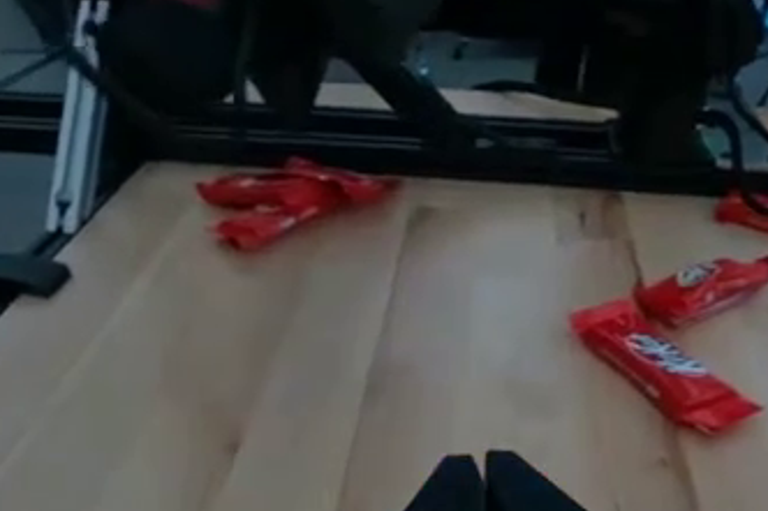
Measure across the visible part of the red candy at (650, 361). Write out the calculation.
Actual size ~ 9.0 cm
Edges: (588, 310), (732, 427)
Size in the image = sqrt((732 - 588)**2 + (427 - 310)**2) = 186 px
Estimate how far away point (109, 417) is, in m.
0.329
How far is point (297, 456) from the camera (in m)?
0.310
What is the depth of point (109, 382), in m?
0.347
